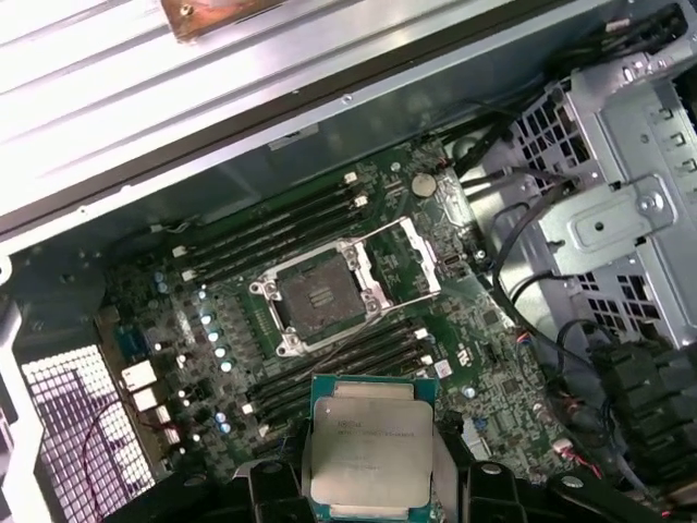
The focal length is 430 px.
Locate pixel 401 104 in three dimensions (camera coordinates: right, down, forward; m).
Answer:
(0.031, -0.093, 0.245)

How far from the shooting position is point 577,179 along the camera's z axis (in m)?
0.31

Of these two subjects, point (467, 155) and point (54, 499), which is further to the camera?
point (467, 155)

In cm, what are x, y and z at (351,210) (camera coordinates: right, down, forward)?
(0.3, -4.6, 35.3)

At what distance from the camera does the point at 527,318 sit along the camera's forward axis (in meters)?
0.37

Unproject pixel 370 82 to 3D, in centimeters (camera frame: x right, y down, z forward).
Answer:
(1.1, -8.9, 20.7)

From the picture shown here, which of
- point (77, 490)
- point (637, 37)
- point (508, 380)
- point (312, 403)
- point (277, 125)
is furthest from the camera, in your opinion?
point (508, 380)

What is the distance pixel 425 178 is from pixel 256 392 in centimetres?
22.2

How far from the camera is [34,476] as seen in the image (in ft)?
0.66

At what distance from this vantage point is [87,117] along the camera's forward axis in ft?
1.23

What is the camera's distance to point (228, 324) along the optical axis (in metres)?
0.35

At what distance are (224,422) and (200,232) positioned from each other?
0.16 metres

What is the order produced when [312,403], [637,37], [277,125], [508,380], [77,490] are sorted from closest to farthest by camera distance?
[312,403] < [277,125] < [77,490] < [637,37] < [508,380]

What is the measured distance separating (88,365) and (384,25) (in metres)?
0.36

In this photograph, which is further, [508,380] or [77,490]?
[508,380]

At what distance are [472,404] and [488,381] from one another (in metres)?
0.02

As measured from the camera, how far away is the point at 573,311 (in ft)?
1.24

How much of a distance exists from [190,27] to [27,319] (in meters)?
0.28

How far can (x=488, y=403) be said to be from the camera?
35.6cm

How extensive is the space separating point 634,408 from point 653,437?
0.91 inches

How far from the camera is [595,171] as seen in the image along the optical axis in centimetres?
28.8

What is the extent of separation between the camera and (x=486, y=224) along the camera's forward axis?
37.1cm

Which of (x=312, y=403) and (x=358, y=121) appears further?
(x=358, y=121)
